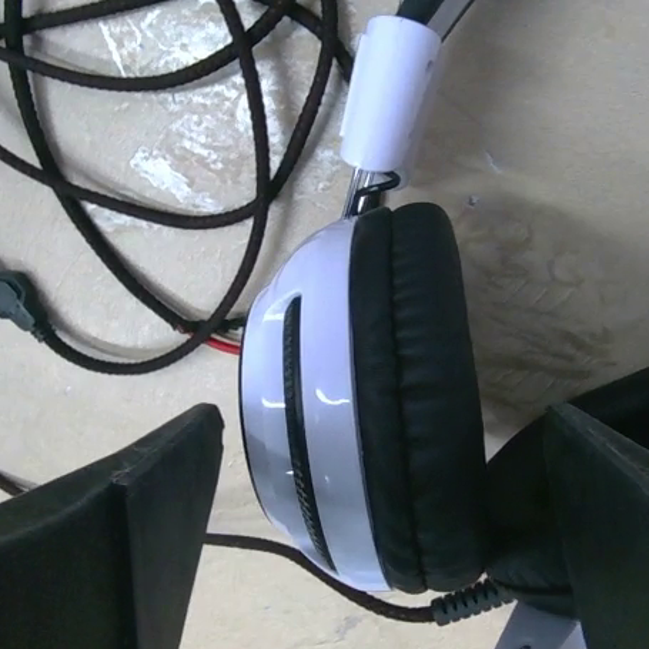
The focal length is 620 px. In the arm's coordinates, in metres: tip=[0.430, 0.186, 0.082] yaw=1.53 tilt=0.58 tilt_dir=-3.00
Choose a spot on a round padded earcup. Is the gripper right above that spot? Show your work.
Round padded earcup: pixel (412, 350)
Spot straight below the gripper: (381, 415)
Error right in the image ~ 0.009 m
Error up in the image ~ 0.023 m
Image right, in the arm's axes = (cos(yaw), sin(yaw)) = (cos(1.53), sin(1.53)) = (0.041, 0.999)
Image up, in the arm's axes = (-sin(yaw), cos(yaw)) = (-0.999, 0.041)
Move = error right * image right + error up * image up = 0.009 * (0.041, 0.999) + 0.023 * (-0.999, 0.041) = (-0.023, 0.010) m
New position = tip + move = (0.430, 0.186) + (-0.023, 0.010) = (0.407, 0.196) m
Length of the move = sqrt((-0.023)**2 + 0.010**2) = 0.025 m
Lined up (within 0.02 m)? 0.025 >= 0.02, so no
